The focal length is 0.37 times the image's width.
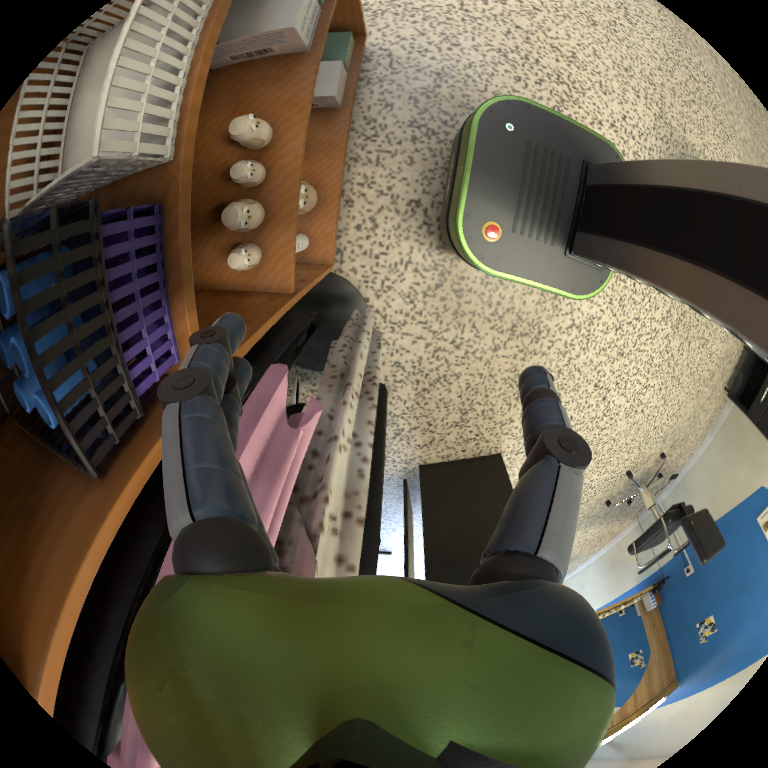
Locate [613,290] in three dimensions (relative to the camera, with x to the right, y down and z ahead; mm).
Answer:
(893, -364, 809)

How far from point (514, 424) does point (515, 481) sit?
17.84 inches

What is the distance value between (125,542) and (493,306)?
1.03 m

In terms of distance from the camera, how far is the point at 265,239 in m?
0.43

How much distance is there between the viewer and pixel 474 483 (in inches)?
45.83

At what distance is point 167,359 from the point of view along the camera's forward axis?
0.675 ft

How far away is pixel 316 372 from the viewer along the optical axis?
106.2 centimetres

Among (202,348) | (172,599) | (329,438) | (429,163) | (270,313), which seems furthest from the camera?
(429,163)

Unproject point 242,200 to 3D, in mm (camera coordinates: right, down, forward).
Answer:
(-224, -291, 345)

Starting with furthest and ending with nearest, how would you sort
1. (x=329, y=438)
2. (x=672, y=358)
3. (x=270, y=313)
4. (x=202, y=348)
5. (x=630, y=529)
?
(x=630, y=529) > (x=672, y=358) > (x=270, y=313) > (x=329, y=438) > (x=202, y=348)

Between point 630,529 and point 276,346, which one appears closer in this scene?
point 276,346

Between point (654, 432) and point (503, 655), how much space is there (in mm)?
2112

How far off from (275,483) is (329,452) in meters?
0.13

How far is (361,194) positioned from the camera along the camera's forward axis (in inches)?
28.19

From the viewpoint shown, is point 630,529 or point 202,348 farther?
point 630,529

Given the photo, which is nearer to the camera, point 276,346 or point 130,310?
point 130,310

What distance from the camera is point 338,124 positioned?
0.53 m

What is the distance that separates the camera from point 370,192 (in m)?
0.71

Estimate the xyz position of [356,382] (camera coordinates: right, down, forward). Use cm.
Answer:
(-4.5, -0.2, 46.5)

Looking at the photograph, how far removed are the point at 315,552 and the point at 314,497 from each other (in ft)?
0.23

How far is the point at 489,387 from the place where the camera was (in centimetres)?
107.3

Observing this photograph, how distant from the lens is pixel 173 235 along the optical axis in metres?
0.16

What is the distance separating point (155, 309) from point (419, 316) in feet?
2.69
